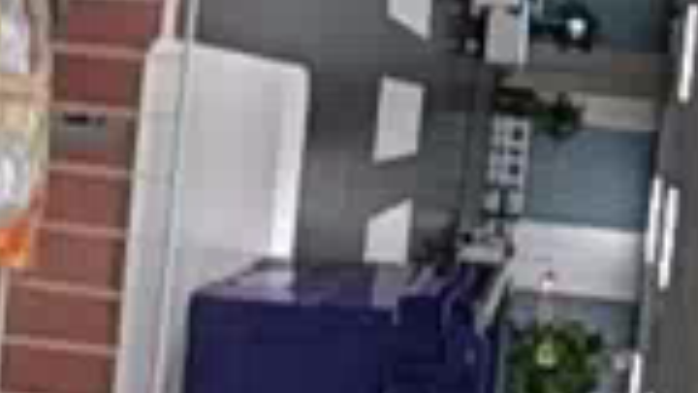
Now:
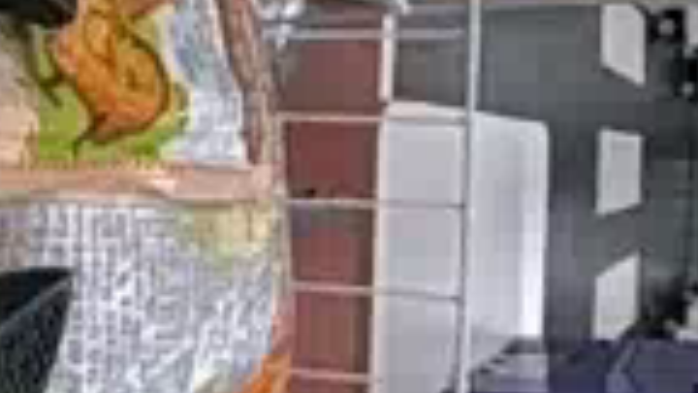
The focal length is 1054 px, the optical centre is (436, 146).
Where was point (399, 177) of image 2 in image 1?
[157, 105]
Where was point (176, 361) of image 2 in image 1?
out of view
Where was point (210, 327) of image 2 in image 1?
out of view
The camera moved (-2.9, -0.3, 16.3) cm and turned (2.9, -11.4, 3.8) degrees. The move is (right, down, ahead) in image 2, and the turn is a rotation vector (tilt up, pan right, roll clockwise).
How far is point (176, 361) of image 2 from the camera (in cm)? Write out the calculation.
Match in image 1: out of view, so can't triangulate
Depth by eye ≈ 23.3 cm
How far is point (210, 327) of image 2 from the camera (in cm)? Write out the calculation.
Match in image 1: out of view, so can't triangulate
Depth by eye ≈ 24.3 cm
